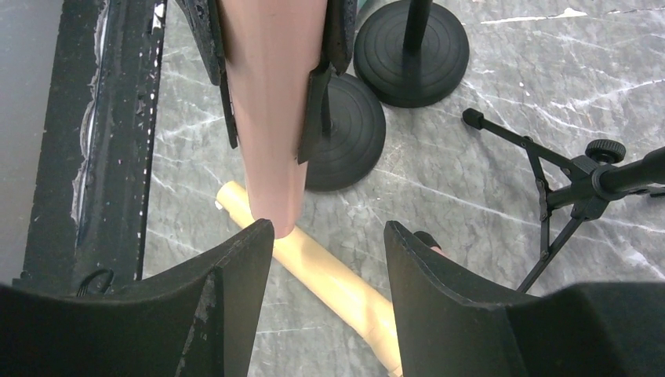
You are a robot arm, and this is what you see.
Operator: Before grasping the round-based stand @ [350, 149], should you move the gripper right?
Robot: yes
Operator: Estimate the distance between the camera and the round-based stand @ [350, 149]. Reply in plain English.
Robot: In camera coordinates, the round-based stand @ [350, 149] has a depth of 30.5 cm.
